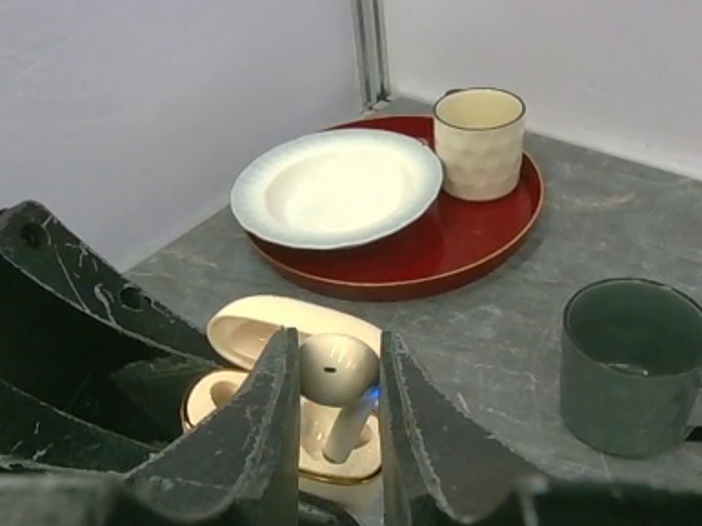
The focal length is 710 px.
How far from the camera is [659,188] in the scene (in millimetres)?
705

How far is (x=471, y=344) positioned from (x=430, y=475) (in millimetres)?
501

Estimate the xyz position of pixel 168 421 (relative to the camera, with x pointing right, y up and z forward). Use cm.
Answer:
(-5.6, -4.8, 21.7)

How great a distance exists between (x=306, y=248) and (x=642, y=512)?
1.930 ft

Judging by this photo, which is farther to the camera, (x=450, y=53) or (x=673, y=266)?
(x=450, y=53)

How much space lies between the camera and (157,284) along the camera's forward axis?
26.41 inches

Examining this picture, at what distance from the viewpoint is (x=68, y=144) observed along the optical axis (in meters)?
0.68

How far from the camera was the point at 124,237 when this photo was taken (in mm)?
772

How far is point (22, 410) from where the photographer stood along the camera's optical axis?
6.79 inches

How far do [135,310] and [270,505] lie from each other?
0.14 metres

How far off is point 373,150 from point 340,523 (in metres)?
0.61

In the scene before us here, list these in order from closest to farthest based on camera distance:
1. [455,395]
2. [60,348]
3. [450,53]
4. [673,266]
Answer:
[60,348], [455,395], [673,266], [450,53]

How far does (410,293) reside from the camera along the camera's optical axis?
609mm

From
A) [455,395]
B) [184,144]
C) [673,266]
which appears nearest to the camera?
[455,395]

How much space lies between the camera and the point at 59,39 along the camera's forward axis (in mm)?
639

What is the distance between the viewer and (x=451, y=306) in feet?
1.99

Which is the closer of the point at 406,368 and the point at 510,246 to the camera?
the point at 406,368

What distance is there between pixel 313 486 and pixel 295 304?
0.04 metres

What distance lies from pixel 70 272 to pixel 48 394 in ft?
0.12

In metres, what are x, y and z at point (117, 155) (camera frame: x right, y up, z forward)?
(-0.240, 0.111, 0.729)

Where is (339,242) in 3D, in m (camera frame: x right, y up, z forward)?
(-0.010, 0.018, 0.618)

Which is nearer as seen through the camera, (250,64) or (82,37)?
(82,37)

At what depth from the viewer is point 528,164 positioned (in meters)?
0.72
